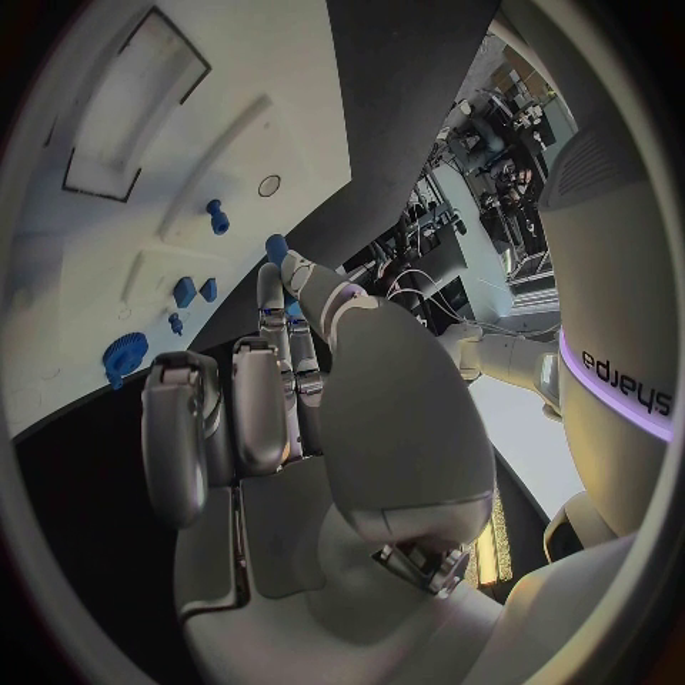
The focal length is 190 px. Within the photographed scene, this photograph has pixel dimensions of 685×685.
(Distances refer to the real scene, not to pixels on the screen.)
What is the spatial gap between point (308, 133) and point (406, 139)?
163mm

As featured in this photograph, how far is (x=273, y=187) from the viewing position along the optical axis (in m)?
0.143

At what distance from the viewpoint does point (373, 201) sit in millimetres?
333

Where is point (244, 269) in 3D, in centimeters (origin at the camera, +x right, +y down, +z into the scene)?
(-12.4, -7.9, 23.5)

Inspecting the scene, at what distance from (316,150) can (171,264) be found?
15.0cm

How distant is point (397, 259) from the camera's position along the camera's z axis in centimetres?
77.2

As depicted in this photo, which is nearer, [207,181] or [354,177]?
[207,181]

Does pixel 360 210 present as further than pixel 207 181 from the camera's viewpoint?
Yes

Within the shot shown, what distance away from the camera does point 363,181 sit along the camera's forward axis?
0.243 m

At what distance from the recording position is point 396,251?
30.50 inches

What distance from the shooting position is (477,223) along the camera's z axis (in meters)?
2.250

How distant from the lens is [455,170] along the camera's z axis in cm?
206.1

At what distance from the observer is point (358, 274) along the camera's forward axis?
1.701m

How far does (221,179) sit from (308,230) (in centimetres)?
18.7

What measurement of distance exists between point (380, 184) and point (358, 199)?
0.149 feet

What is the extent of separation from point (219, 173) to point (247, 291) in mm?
226

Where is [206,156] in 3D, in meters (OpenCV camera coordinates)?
(-0.079, -0.090, 0.079)

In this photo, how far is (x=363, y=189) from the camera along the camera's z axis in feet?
0.867

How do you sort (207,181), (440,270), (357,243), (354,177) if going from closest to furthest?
(207,181) → (354,177) → (357,243) → (440,270)

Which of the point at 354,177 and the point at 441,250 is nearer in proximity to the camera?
the point at 354,177

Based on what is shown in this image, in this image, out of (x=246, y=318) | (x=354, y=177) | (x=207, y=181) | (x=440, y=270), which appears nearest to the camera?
(x=207, y=181)

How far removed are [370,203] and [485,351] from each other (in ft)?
1.265

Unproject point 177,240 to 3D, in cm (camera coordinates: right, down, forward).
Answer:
(-12.5, -6.4, 11.2)
